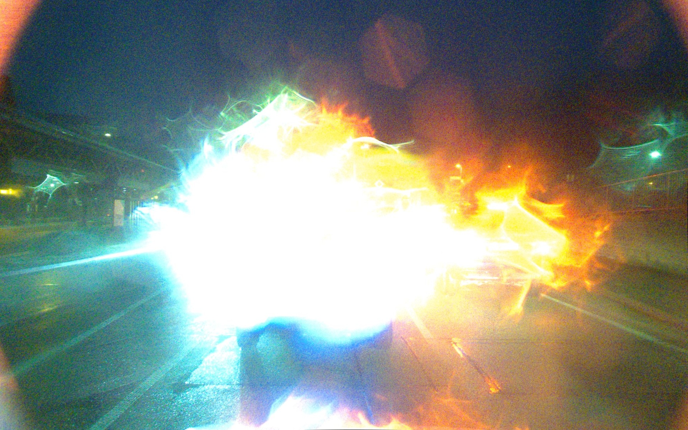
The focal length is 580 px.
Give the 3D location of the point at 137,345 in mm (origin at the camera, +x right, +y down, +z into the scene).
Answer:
(-2481, 1488, 6756)

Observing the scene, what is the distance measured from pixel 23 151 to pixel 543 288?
18561mm

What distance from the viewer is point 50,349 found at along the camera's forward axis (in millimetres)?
6454

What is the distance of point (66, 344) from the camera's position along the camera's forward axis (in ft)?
22.0

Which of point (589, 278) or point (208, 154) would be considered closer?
point (589, 278)

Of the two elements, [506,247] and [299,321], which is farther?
[506,247]

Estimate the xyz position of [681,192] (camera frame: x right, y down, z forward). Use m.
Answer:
(8.23, -0.44, 14.34)

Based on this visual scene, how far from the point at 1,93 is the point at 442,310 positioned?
2101 cm

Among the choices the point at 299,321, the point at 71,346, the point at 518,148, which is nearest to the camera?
the point at 299,321

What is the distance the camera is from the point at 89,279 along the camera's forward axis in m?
13.1

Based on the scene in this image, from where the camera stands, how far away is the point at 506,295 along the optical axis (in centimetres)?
1021

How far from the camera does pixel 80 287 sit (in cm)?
1136

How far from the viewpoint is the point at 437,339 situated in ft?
23.0

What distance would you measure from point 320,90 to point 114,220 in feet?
92.2

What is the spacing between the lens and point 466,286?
403 inches

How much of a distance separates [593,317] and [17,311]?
8876 millimetres

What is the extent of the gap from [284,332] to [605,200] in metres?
17.0

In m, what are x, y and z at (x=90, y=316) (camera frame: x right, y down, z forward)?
(-3.71, 1.44, 8.31)

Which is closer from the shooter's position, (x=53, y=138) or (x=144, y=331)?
(x=144, y=331)

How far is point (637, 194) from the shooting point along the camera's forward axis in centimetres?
1709

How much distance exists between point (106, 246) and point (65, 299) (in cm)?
1533

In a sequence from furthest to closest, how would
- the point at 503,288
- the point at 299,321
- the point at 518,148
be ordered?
the point at 518,148 → the point at 503,288 → the point at 299,321

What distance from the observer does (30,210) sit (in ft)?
181
